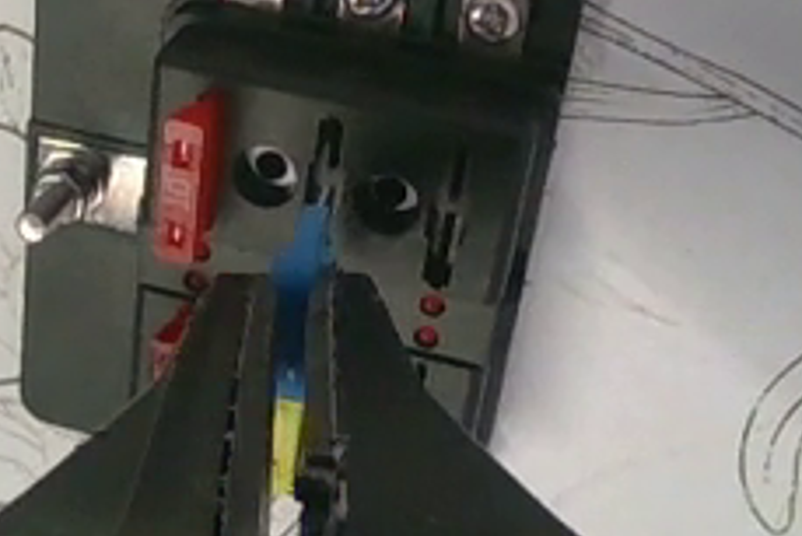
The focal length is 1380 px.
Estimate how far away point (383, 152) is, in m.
0.162
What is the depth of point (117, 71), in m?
0.185
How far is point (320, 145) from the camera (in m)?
0.164
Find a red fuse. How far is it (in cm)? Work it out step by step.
Location: (190, 166)
Endpoints: (182, 264), (191, 107)
Apparent span = sqrt((191 - 182)^2 + (264 - 107)^2) = 157 px
Physical span ≈ 1.9 cm
Depth = focal length * physical span / apparent span = 1380 * 1.9 / 157 = 16.7 cm
